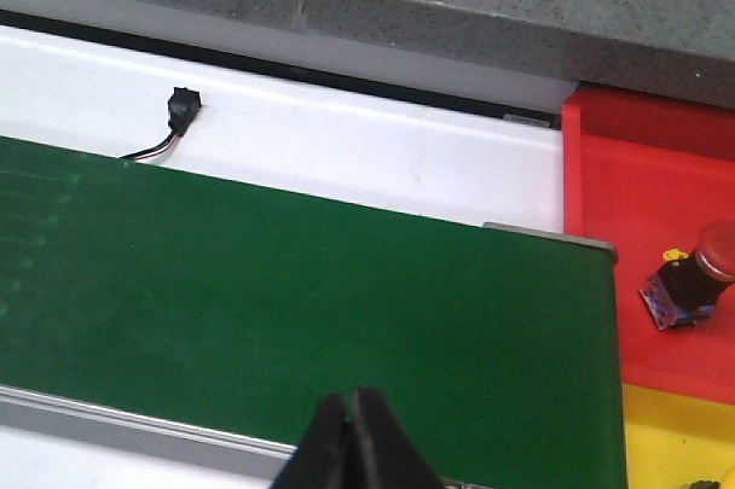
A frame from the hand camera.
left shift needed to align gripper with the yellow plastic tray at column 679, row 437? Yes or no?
No
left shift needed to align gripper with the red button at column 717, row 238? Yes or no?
No
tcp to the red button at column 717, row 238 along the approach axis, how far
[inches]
9.2 in
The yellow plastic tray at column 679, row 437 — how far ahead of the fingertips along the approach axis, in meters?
0.205 m
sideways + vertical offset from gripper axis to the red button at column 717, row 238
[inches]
Right 8.2 in / down 1.2 in
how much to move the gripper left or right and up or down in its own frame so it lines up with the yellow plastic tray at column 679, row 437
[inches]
Right 7.7 in / down 5.7 in
